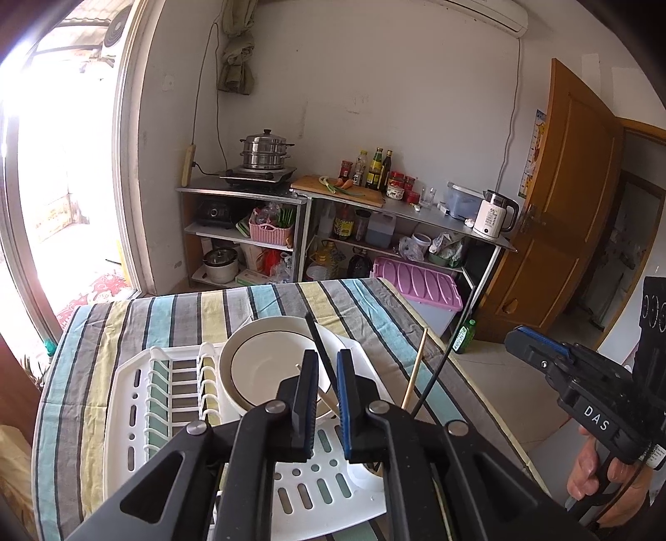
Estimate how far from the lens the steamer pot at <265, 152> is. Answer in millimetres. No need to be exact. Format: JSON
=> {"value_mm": 1157}
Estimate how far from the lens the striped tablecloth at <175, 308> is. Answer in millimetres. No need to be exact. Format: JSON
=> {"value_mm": 415}
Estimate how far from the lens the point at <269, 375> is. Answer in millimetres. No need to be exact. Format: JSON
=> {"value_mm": 287}
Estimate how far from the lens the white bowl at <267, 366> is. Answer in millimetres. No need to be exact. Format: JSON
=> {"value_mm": 296}
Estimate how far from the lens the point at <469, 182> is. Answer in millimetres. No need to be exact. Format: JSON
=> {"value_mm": 1342}
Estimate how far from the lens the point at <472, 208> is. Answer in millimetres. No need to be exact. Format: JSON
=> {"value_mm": 1226}
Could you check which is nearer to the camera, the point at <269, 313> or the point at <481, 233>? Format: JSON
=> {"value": "point at <269, 313>"}
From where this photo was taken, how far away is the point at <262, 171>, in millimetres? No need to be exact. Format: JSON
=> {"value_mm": 1162}
